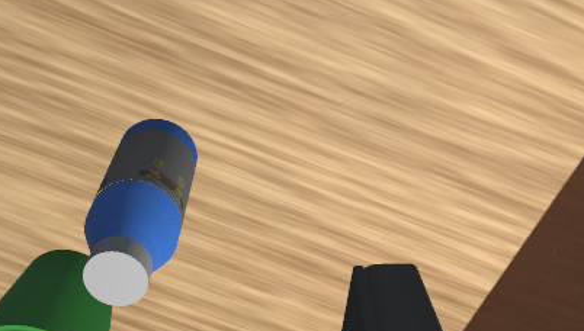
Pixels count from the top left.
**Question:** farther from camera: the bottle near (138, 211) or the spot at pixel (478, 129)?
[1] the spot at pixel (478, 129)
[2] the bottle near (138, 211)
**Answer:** [1]

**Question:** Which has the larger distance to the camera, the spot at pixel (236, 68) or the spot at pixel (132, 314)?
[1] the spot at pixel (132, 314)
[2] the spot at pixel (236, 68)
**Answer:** [1]

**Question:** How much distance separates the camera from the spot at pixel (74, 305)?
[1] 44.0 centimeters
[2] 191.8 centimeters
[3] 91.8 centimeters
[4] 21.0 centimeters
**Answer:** [1]

